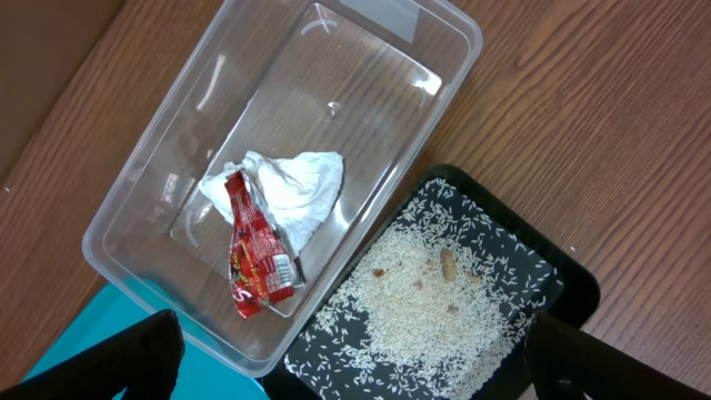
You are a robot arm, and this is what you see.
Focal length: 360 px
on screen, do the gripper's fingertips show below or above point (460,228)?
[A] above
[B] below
[B]
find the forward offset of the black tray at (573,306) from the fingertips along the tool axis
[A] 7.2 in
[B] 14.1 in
[A]
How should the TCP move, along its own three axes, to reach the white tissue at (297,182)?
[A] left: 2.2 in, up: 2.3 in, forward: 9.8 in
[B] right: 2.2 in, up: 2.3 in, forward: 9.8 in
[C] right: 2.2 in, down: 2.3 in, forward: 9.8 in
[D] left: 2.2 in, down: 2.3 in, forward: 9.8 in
[D]
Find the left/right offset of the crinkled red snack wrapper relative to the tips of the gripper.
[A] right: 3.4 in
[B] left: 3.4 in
[B]
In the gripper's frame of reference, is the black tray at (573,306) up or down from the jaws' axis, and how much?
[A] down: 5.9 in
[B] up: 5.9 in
[A]
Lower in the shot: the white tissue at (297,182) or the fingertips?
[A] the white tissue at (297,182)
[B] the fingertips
[B]
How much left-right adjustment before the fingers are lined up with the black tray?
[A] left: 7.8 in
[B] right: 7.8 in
[B]
